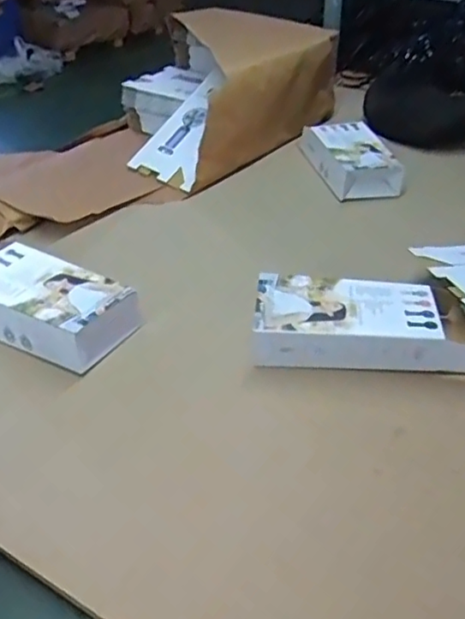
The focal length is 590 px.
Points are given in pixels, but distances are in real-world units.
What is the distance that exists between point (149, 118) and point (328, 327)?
699mm

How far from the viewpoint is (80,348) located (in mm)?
590

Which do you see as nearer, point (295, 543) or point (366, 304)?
point (295, 543)

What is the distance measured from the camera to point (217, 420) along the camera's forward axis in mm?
563

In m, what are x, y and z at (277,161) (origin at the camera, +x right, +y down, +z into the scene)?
(0.081, -0.268, 1.068)

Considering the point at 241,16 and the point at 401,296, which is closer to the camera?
the point at 401,296

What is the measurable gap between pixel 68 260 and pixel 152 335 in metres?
0.158

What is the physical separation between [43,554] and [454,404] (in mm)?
397

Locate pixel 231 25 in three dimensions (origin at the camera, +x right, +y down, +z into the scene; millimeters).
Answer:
(-1, -518, 1079)

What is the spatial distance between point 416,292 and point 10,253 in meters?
0.462

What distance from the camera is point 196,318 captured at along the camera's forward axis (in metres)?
0.616

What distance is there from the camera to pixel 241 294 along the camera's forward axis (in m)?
0.630

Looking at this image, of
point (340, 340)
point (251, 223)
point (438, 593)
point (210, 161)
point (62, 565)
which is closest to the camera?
point (62, 565)

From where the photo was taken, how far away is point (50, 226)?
2.727 ft

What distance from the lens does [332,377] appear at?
0.596 metres

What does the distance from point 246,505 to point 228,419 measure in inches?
3.28

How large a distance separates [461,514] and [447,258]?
330mm

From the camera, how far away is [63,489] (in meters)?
0.572

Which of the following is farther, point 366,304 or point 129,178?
point 129,178

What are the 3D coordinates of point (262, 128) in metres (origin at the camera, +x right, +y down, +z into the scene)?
(0.052, -0.315, 1.031)

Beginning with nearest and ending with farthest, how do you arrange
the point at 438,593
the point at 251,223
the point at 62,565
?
the point at 62,565 < the point at 438,593 < the point at 251,223

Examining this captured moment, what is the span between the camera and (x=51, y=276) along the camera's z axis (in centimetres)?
66.1

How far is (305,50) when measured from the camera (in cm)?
104.7
